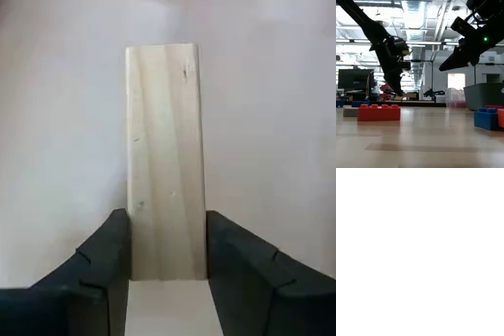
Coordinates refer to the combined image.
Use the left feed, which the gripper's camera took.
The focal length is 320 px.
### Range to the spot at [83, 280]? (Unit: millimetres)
60

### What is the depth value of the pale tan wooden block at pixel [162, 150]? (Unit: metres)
0.097

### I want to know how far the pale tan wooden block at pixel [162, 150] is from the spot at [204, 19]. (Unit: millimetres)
93

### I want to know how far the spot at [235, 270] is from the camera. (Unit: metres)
0.076

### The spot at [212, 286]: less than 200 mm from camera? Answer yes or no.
Yes

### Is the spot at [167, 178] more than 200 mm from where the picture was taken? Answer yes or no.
No

